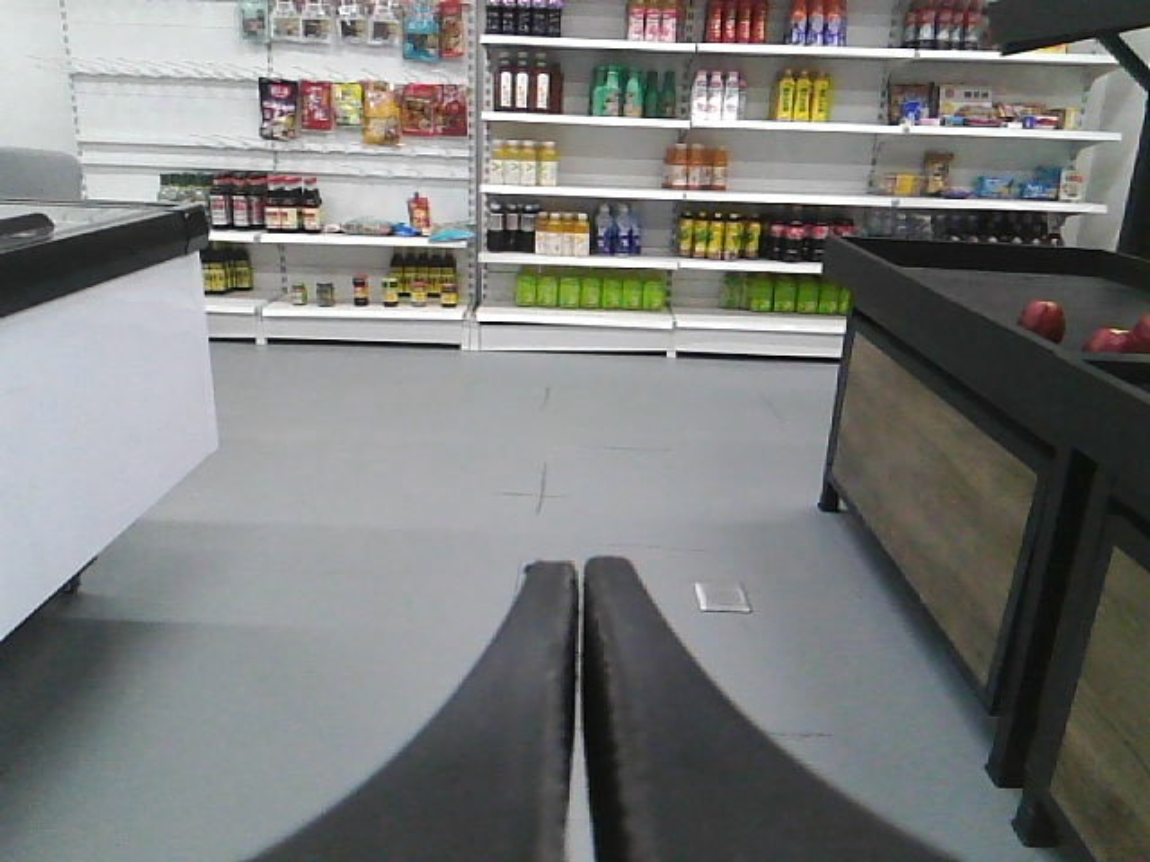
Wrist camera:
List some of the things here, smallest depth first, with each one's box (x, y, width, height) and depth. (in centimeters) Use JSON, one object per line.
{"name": "red apple", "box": [1084, 327, 44, 27], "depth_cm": 132.0}
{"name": "red apple", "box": [1125, 314, 25, 40], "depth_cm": 136.4}
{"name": "white checkout counter", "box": [0, 201, 217, 438], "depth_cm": 145.4}
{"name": "red apple", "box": [1017, 300, 49, 43], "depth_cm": 147.0}
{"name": "black produce stand", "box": [819, 239, 331, 619], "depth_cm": 148.0}
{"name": "yellow bottle", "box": [810, 74, 24, 48], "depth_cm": 382.6}
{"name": "yellow bottle", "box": [773, 68, 23, 52], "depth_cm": 383.4}
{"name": "yellow bottle", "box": [792, 70, 20, 52], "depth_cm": 386.1}
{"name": "snack bag", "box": [259, 77, 39, 63], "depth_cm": 400.7}
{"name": "snack bag", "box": [332, 83, 31, 45], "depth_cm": 402.6}
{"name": "snack bag", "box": [438, 84, 29, 52], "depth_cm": 403.8}
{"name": "snack bag", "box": [402, 84, 40, 52], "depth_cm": 404.6}
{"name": "snack bag", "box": [300, 81, 34, 50], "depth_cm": 404.9}
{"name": "snack bag", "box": [363, 81, 38, 64], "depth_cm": 405.5}

